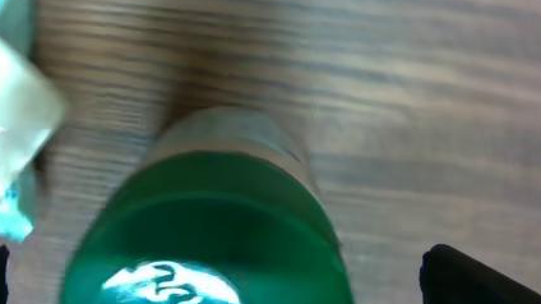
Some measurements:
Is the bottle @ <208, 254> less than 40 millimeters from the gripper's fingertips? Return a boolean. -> True
